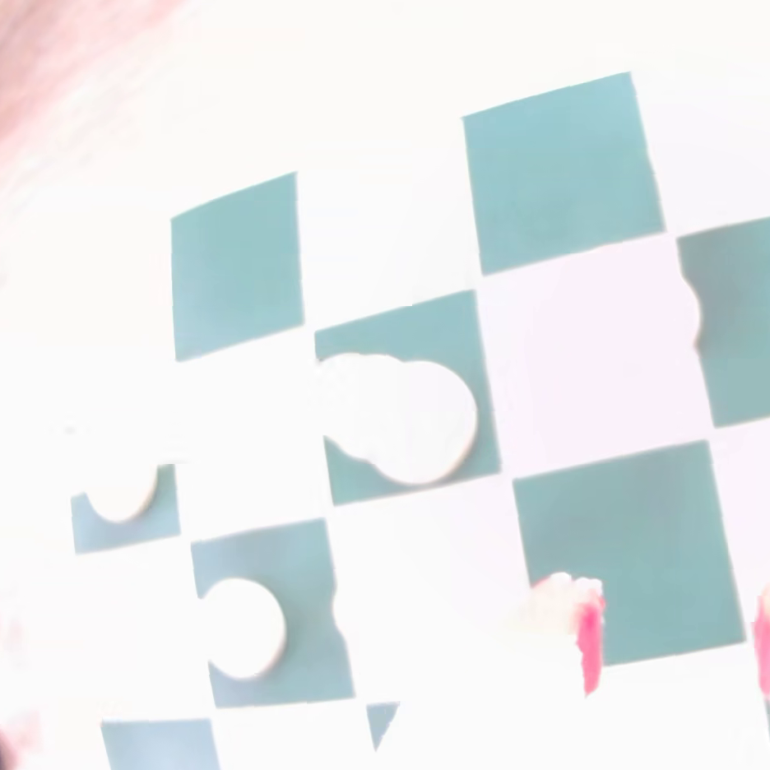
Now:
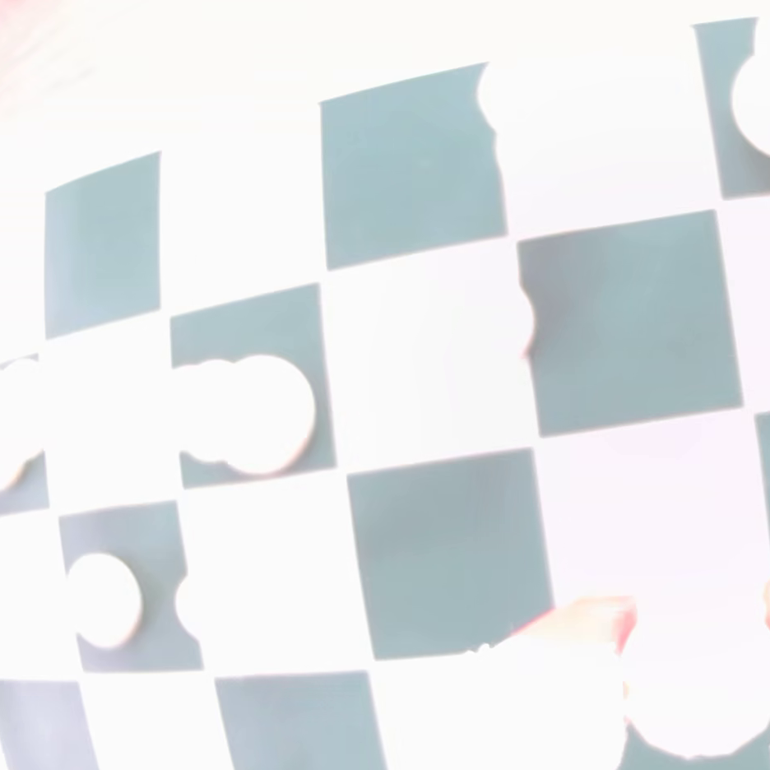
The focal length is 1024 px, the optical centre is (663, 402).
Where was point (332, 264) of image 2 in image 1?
[486, 269]
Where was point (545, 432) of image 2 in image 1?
[719, 422]
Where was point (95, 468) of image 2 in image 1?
[233, 491]
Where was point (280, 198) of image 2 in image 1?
[428, 211]
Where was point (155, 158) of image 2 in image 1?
[289, 179]
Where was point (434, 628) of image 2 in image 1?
[607, 632]
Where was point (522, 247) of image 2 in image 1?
[682, 242]
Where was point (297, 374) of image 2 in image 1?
[455, 380]
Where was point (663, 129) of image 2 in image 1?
out of view
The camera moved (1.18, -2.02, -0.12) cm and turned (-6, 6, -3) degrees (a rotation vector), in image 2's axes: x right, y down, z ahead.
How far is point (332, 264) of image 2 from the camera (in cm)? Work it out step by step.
Same point in image 1: (486, 269)
Lens distortion: too large to triangulate
Depth by eye ≈ 18.3 cm
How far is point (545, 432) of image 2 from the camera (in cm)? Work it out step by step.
Same point in image 1: (719, 422)
Lens distortion: small
With the camera's turn undone = (719, 422) rotated by (6, -6, 3) degrees = (613, 315)
Shift in y = 315 − 432 = -117 px
Pixels from centre = 315 − 402 = -87 px
Depth = (focal length × move down − pixels from centre × move ahead) ÷ shift = (1024 × (-2.02) − (-87) × (-0.12)) ÷ (-117) = (-2068.48 − 10.44) ÷ (-117) = -2078.92 ÷ (-117) = 17.8 cm
